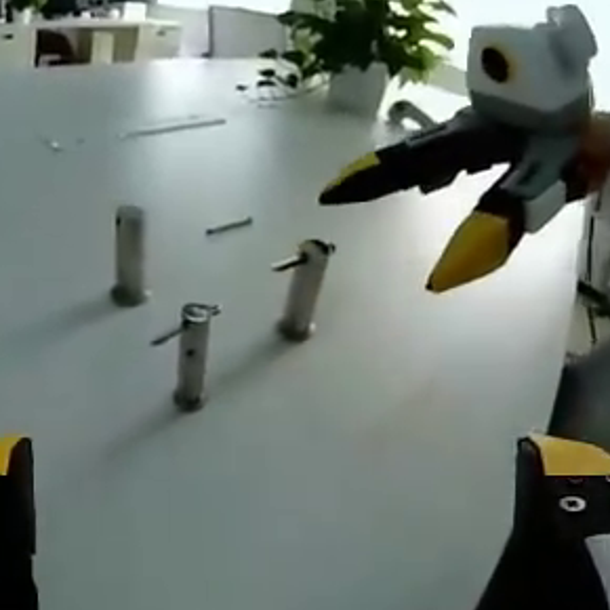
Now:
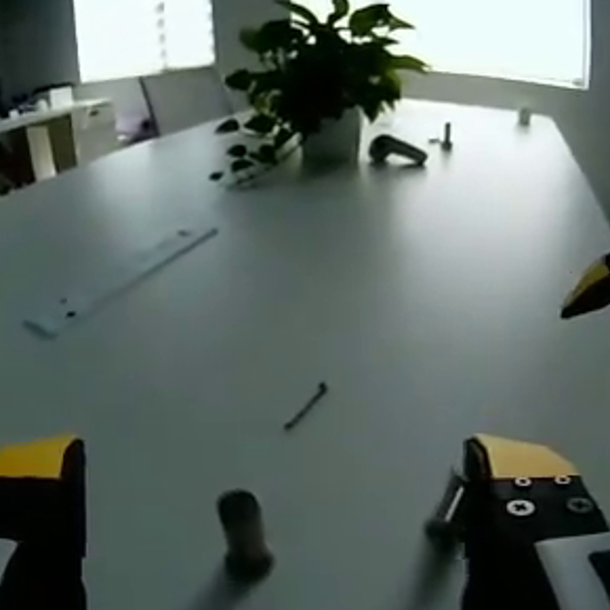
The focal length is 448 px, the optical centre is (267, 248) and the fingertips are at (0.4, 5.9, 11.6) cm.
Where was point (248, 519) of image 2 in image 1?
[137, 238]
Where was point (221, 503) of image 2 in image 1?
[118, 216]
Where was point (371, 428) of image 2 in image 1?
[273, 254]
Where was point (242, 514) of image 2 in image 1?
[133, 231]
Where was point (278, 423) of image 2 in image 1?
[202, 228]
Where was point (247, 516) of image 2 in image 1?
[136, 234]
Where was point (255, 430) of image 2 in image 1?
[184, 230]
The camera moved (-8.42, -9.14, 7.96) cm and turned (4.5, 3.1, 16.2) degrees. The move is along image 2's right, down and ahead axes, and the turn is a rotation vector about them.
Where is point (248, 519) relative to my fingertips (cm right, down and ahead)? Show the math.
Match in image 1: (137, 238)
Lens distortion: too large to triangulate
Depth by eye ≈ 17.2 cm
Right of the camera ≈ -0.8 cm
Down from the camera ≈ 12.0 cm
From the fingertips = (right, down, depth) - fingertips = (-0.8, 12.0, 17.2) - (0.4, 5.9, 11.6) = (-1.2, 6.1, 5.6) cm
Is that point where the fingertips would close? no
